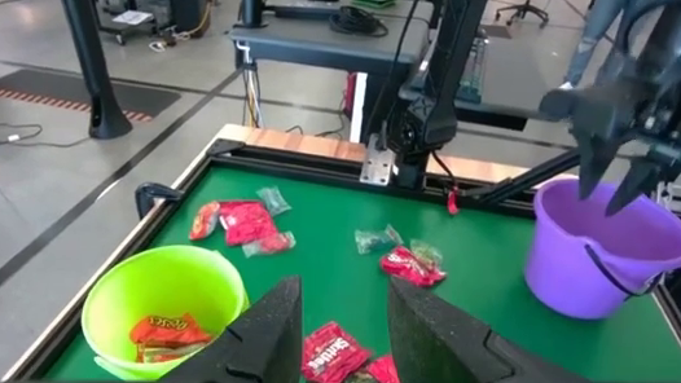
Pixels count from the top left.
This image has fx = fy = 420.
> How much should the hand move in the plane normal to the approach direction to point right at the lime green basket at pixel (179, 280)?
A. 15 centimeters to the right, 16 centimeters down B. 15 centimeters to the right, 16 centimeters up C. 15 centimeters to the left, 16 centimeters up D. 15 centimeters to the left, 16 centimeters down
D
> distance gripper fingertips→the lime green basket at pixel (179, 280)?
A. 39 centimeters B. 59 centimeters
A
